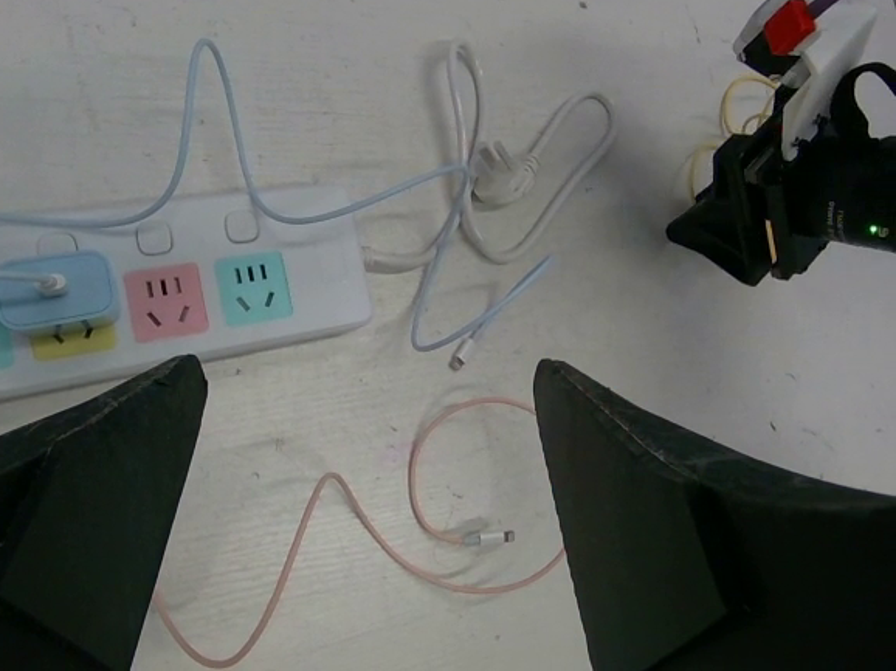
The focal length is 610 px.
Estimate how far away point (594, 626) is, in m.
0.108
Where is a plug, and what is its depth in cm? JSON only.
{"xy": [501, 175], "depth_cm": 37.1}
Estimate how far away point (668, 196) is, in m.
0.451
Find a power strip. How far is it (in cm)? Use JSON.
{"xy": [219, 282], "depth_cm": 29.6}
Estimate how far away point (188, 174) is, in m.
0.328
